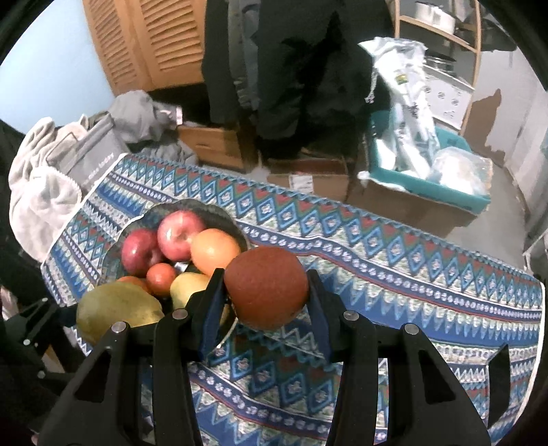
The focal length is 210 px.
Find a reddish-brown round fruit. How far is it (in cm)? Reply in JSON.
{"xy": [265, 281], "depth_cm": 9.5}
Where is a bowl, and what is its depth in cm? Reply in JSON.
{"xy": [214, 217], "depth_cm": 28.4}
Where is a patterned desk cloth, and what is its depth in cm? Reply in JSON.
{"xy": [265, 387], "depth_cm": 16.7}
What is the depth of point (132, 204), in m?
0.38
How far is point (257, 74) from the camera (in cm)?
41.2
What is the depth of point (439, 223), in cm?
41.6
